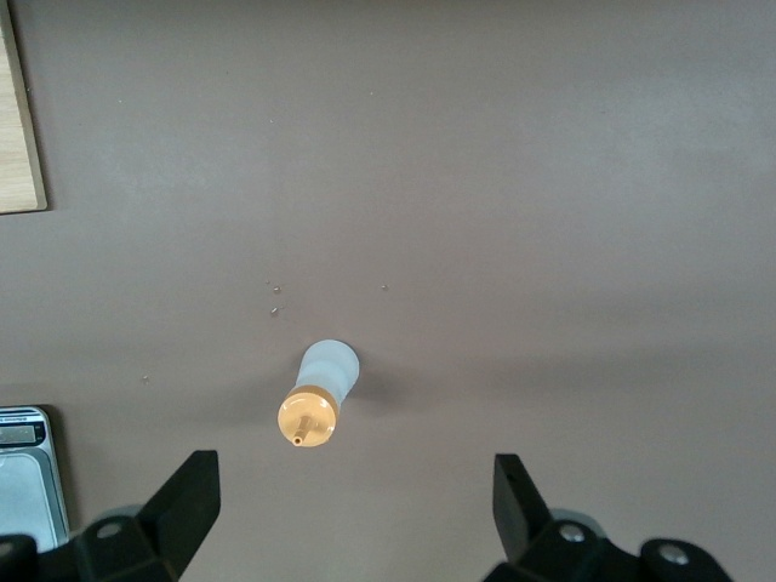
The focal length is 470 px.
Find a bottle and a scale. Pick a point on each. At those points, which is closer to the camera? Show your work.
Bottle: pixel (308, 412), depth ≈ 42.2 cm
Scale: pixel (30, 488), depth ≈ 57.9 cm
Depths: 42.2 < 57.9
Closer: bottle
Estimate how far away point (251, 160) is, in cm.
54.4
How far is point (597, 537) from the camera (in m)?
0.10
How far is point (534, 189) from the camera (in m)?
0.54
